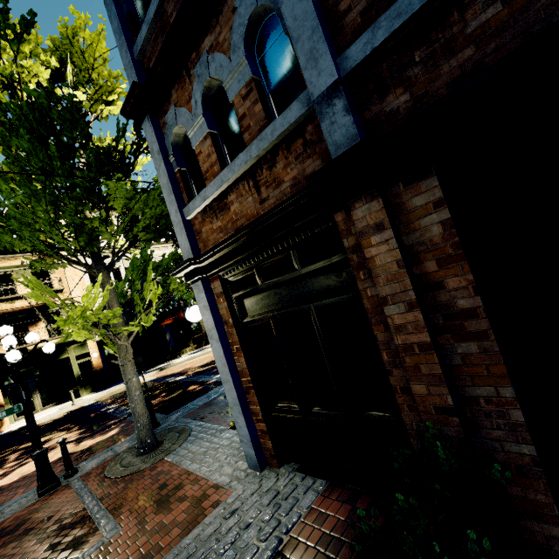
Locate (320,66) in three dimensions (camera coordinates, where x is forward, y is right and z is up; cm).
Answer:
(243, 35, 185)

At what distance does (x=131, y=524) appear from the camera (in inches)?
160

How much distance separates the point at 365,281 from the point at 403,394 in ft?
3.67

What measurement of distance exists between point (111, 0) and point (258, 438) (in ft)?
24.6

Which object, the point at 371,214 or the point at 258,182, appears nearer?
the point at 371,214

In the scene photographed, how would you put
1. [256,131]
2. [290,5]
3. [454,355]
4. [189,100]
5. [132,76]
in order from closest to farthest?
[454,355] < [290,5] < [256,131] < [189,100] < [132,76]

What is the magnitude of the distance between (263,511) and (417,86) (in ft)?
15.4

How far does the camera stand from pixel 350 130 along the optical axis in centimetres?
236

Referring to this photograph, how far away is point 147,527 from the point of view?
3.88 m

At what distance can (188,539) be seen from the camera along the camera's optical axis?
339 cm

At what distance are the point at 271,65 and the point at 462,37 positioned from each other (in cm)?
200

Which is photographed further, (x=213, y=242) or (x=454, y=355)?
(x=213, y=242)

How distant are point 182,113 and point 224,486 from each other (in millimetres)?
5588

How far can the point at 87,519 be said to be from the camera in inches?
179

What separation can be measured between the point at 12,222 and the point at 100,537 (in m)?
5.80

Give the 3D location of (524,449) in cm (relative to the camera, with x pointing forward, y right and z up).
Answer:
(208, 182, -126)

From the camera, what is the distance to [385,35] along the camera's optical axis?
212 cm

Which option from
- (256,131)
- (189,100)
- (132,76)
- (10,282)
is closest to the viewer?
(256,131)

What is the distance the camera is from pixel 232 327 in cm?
429

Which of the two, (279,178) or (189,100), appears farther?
(189,100)

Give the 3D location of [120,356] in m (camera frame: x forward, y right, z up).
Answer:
(6.46, -3.69, -1.79)

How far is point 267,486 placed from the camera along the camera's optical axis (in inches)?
153

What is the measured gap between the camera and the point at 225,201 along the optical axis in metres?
3.85
